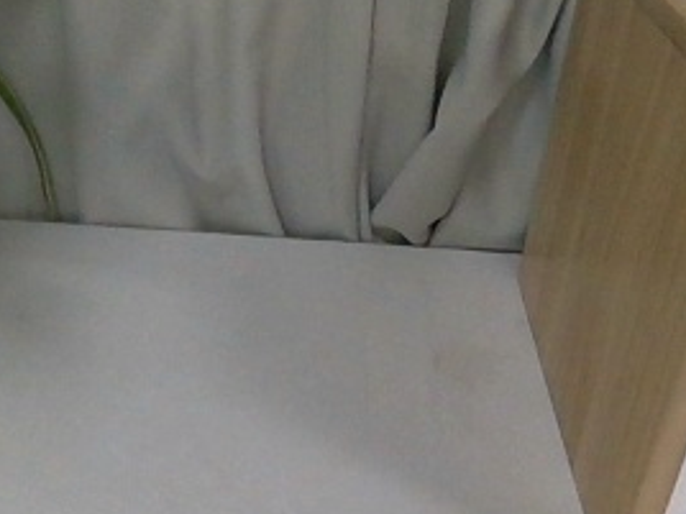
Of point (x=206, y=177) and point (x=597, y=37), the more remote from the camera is point (x=206, y=177).
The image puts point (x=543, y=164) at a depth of 599 mm.
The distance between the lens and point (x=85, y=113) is 613 mm.
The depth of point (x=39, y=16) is 591 mm.
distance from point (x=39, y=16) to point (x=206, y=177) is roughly 136 mm
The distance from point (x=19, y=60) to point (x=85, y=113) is 50 mm.
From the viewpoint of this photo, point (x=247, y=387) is 519 mm away.
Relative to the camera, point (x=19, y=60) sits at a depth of 604 mm.
